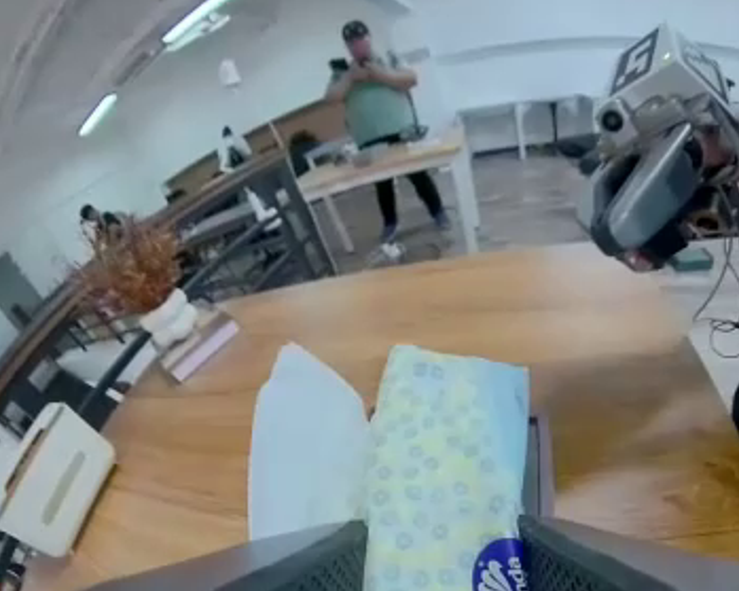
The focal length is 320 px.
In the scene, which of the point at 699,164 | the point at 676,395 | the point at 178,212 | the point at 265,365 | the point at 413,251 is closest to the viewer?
the point at 699,164

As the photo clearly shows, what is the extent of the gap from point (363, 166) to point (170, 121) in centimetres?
470.9

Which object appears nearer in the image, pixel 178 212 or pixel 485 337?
pixel 485 337

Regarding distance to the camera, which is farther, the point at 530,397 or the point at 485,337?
the point at 485,337

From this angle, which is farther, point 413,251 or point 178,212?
point 413,251

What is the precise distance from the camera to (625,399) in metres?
0.238

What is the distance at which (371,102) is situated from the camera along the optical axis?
2.175 metres

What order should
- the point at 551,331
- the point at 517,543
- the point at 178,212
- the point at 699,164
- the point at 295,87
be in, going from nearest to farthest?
the point at 517,543
the point at 699,164
the point at 551,331
the point at 178,212
the point at 295,87

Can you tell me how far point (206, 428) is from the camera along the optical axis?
43.4 cm

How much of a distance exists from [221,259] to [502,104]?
410.0cm

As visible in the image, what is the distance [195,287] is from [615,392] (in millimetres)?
1161

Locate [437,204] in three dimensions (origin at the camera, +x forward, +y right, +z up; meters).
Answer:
(2.656, 0.544, 0.772)

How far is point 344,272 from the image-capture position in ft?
8.662

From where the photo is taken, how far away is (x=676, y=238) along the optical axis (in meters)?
0.171

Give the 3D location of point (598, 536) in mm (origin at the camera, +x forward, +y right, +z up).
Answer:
(62, 67, -70)

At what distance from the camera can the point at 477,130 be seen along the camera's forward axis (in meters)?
4.086

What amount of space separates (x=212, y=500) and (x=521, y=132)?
4.758 meters

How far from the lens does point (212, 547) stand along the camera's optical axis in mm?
271

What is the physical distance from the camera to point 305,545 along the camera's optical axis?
79 millimetres

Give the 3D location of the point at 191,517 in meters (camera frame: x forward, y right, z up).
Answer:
(0.313, -0.227, -0.251)

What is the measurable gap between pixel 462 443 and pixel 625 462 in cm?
21.7

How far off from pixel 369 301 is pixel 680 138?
46.9 cm

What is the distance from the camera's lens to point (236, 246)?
1.259 meters
